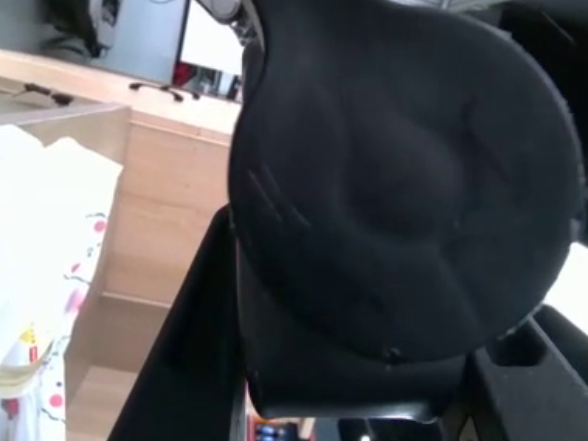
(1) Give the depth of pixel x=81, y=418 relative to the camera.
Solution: 77.0 cm
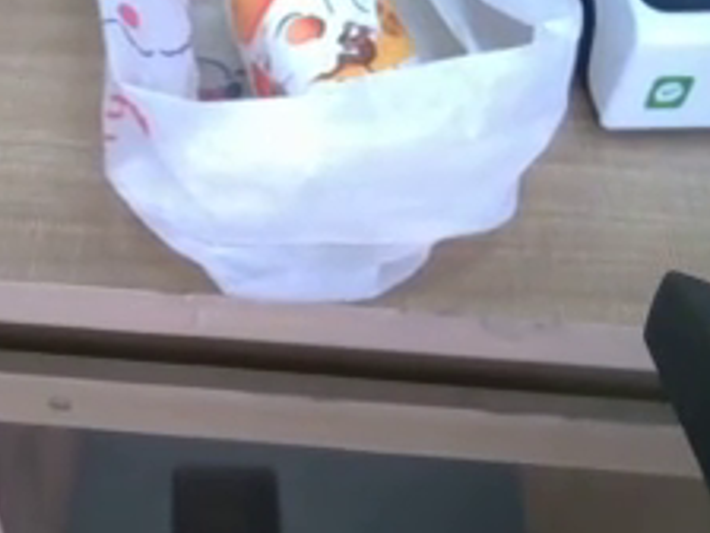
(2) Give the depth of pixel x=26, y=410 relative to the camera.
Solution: 51.9 cm
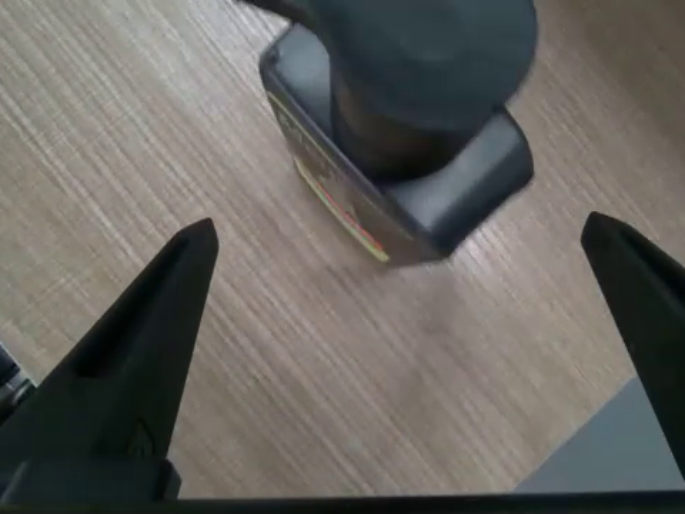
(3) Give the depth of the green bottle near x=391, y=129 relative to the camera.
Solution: 7.3 cm
